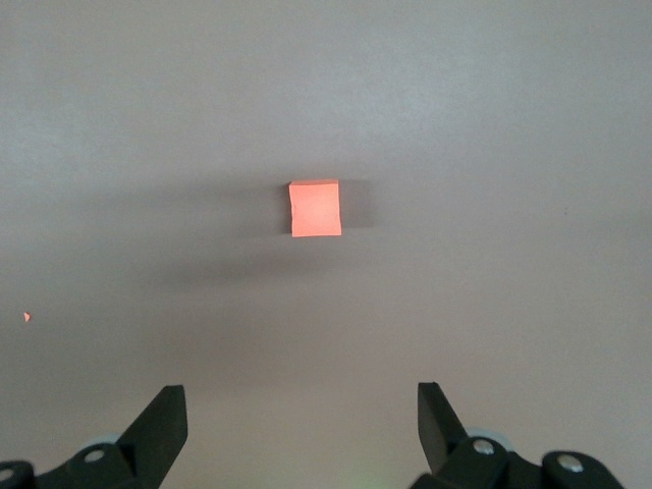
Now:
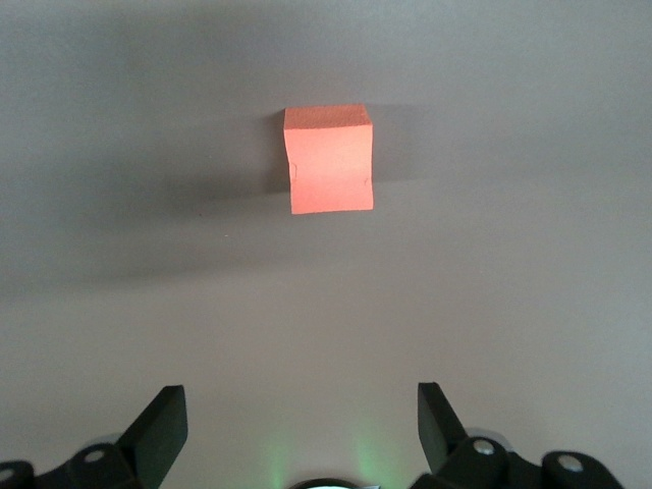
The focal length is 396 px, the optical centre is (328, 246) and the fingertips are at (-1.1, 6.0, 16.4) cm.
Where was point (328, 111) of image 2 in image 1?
[315, 180]
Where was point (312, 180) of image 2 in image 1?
[304, 215]
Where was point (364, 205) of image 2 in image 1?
[336, 232]
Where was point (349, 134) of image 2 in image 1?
[325, 189]
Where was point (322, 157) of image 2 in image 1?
[309, 201]
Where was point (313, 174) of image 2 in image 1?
[304, 211]
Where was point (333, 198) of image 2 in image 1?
[317, 227]
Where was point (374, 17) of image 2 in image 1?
[341, 133]
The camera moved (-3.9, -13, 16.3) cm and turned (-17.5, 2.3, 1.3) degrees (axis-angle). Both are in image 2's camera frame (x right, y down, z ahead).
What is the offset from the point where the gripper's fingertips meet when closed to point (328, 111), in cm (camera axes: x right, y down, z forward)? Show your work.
In image 1: (315, 180)
Lens distortion: small
Corrected for the turn = (315, 180) rotated by (17.5, -2.3, -1.3) degrees = (294, 45)
Disparity in y = 45 - 111 = -66 px
Pixels from centre = 45 - 246 = -201 px
Depth = (focal length * move down - pixels from centre * move ahead) / disparity = (396 * (-13) - (-201) * 16.3) / (-66) = (-5148 - (-3276.3)) / (-66) = -1871.7 / (-66) = 28.4 cm
Right of the camera = (x - centre x) * depth / focal length = (328 - 328) * 28.4 / 396 = 0.0 cm
Down from the camera = (y - centre y) * depth / focal length = (111 - 246) * 28.4 / 396 = -9.7 cm
Offset = (right, down, depth) - fingertips = (0.0, -9.7, 28.4) - (-1.1, 6.0, 16.4) = (1.1, -15.7, 12.0) cm
Between the fingers? no
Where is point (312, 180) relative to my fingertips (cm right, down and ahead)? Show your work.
In image 1: (304, 215)
Lens distortion: small
Corrected for the turn = (304, 215) rotated by (17.5, -2.3, -1.3) degrees = (283, 87)
Disparity in y = 87 - 180 = -93 px
Pixels from centre = 87 - 246 = -159 px
Depth = (focal length * move down - pixels from centre * move ahead) / disparity = (396 * (-13) - (-159) * 16.3) / (-93) = (-5148 - (-2591.7)) / (-93) = -2556.3 / (-93) = 27.5 cm
Right of the camera = (x - centre x) * depth / focal length = (312 - 328) * 27.5 / 396 = -1.1 cm
Down from the camera = (y - centre y) * depth / focal length = (180 - 246) * 27.5 / 396 = -4.6 cm
Offset = (right, down, depth) - fingertips = (-1.1, -4.6, 27.5) - (-1.1, 6.0, 16.4) = (0.0, -10.6, 11.1) cm
Between the fingers? no
